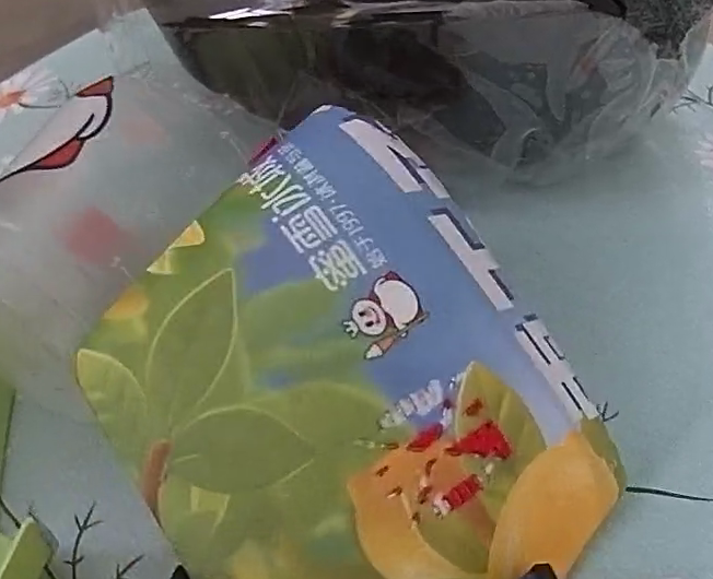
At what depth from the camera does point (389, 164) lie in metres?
0.129

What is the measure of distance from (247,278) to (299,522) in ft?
0.146

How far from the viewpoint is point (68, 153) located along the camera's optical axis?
14.5 centimetres

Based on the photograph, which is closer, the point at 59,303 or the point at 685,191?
the point at 59,303

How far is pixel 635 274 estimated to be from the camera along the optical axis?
18.9 cm

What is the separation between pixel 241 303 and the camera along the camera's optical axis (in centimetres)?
11.9

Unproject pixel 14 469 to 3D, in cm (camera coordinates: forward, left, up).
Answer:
(16.5, 9.6, -4.7)

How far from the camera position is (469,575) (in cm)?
10.4

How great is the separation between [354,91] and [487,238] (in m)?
0.061

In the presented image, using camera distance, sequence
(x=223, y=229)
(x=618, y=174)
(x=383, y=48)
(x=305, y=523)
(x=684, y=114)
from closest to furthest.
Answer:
(x=305, y=523)
(x=223, y=229)
(x=383, y=48)
(x=618, y=174)
(x=684, y=114)

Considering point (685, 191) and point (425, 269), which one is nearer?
point (425, 269)

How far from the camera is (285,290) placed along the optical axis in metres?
0.119

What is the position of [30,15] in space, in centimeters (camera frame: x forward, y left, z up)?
(54.0, 29.7, 26.8)

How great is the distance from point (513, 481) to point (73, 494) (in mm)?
113

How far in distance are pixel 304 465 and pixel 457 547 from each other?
0.095 ft

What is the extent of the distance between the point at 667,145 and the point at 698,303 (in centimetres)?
8.3

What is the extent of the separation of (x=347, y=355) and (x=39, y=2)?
592 mm

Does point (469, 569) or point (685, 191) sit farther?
point (685, 191)

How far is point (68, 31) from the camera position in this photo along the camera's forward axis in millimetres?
577

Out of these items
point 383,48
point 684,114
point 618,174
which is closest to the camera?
point 383,48

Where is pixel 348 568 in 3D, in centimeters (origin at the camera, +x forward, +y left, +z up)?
(10.0, 0.1, -4.4)

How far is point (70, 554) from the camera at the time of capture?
146mm

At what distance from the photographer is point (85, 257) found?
0.451 feet
